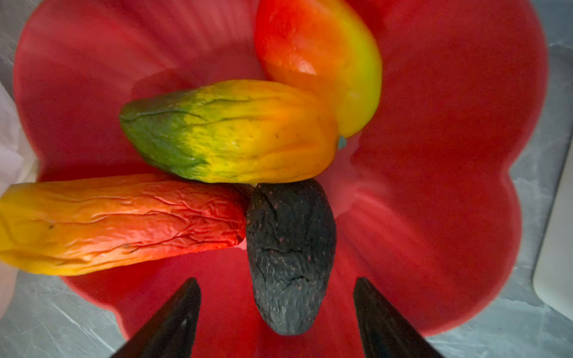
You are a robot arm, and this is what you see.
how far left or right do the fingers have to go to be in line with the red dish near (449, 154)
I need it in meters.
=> right by 0.087 m
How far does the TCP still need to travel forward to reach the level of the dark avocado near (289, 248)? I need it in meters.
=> about 0.008 m
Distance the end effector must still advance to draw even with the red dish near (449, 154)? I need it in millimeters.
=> about 32 mm
